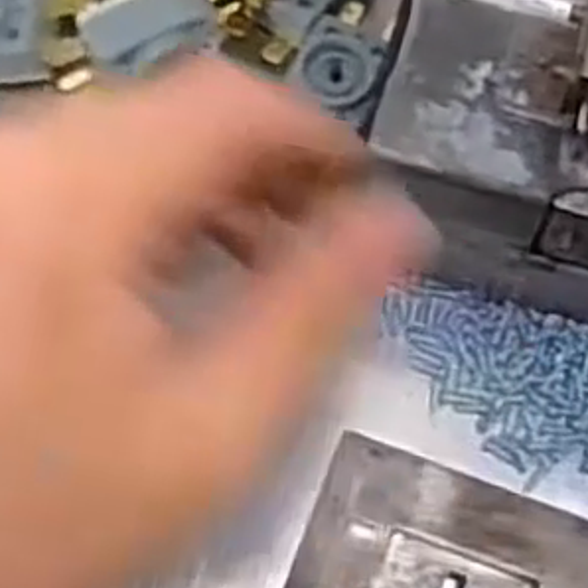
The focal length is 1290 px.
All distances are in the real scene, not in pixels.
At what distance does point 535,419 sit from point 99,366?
0.165 m

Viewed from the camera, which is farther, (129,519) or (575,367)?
(575,367)

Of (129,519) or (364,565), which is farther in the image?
(364,565)

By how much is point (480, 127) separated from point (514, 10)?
3.3 cm

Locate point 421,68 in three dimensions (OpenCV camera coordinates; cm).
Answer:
(3.0, -5.4, 30.4)

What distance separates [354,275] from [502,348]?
124mm

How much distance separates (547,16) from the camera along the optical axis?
30.7 cm

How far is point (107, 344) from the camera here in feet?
0.751

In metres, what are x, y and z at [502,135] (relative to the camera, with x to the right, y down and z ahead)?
(0.049, -0.037, 0.299)

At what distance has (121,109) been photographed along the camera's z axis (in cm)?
22.8

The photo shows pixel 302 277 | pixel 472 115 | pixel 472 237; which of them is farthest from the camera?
pixel 472 237

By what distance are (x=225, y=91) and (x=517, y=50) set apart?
3.73 inches

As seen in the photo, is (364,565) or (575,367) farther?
(575,367)

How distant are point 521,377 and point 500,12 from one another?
0.106 metres

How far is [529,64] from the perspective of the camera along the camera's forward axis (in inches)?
11.91

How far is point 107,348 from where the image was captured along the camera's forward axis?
0.229m

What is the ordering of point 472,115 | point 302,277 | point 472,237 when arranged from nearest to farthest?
point 302,277
point 472,115
point 472,237

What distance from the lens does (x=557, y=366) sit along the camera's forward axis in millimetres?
358

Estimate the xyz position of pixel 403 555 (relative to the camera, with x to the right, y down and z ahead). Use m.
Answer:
(0.028, 0.066, 0.328)

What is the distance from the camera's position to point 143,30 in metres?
0.378

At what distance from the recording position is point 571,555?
319 millimetres

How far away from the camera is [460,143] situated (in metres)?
0.297
